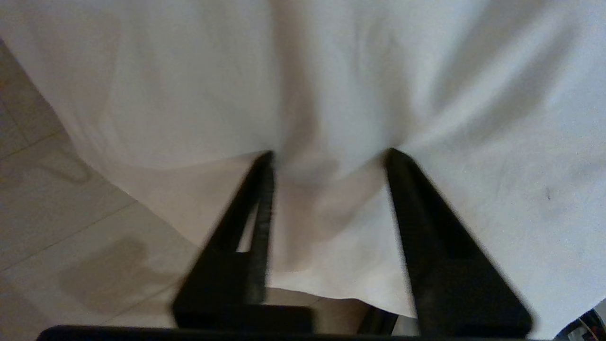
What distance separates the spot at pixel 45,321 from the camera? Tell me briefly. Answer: The depth of the spot at pixel 45,321 is 62.5 centimeters.
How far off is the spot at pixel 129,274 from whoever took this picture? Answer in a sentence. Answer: The z-distance from the camera to the spot at pixel 129,274 is 65.3 centimeters.
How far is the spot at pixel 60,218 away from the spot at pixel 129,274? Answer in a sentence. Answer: Measured point to point, the spot at pixel 60,218 and the spot at pixel 129,274 are 17.6 centimeters apart.
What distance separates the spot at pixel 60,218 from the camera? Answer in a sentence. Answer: The scene depth at the spot at pixel 60,218 is 61.0 centimeters.
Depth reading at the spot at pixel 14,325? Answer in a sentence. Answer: Looking through the camera, the spot at pixel 14,325 is about 60.0 centimeters away.
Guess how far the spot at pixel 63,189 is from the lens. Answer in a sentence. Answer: In camera coordinates, the spot at pixel 63,189 has a depth of 60.7 centimeters.
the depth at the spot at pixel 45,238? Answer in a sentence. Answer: The spot at pixel 45,238 appears at a camera distance of 60.4 centimeters.
